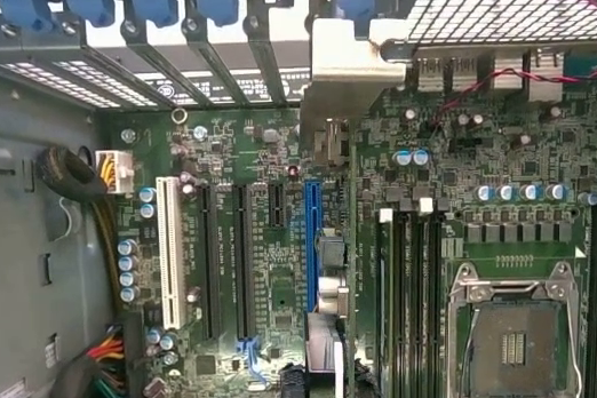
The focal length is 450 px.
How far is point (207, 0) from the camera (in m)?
0.135
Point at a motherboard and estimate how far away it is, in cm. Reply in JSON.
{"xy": [500, 221], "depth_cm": 25.7}
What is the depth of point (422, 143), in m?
0.254
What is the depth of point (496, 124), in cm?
25.2
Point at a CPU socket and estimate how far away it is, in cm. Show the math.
Position in the image: (512, 377)
Opposite edges: (447, 348), (575, 348)
Span in pixels = 575 - 447 = 128 px
True span ≈ 7.3 cm
Depth = focal length * true span / span in pixels = 450 * 7.3 / 128 = 25.7 cm
